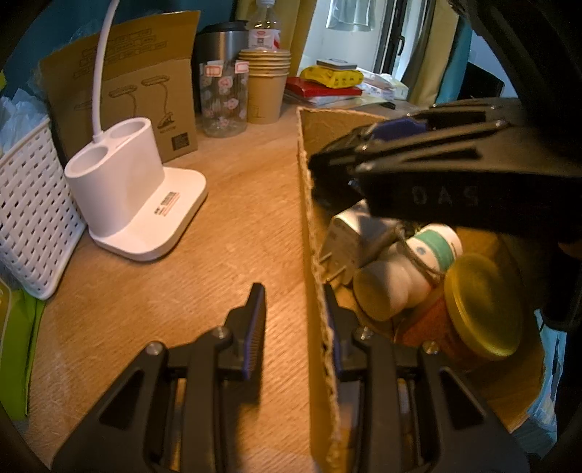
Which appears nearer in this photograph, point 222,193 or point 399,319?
point 399,319

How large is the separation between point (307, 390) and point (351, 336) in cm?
5.5

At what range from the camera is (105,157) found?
107mm

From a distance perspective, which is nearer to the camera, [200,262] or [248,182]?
[200,262]

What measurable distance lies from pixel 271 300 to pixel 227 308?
2.8 cm

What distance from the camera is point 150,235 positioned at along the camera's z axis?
141 mm

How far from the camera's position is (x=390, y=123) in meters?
0.12

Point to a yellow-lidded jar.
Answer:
(483, 309)

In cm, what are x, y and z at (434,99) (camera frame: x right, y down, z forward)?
(74.5, -69.9, 81.0)

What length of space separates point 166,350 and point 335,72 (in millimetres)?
482

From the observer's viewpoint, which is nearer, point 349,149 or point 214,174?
point 349,149

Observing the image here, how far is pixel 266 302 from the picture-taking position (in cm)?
13.0

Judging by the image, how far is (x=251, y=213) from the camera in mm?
182

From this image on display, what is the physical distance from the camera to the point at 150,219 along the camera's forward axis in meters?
0.15

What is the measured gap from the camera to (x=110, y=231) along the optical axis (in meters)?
0.13

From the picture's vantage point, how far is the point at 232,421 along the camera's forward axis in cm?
8.5

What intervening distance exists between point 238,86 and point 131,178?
17.1 cm

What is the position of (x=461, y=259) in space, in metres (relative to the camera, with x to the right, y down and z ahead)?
(0.082, 0.011, 0.083)
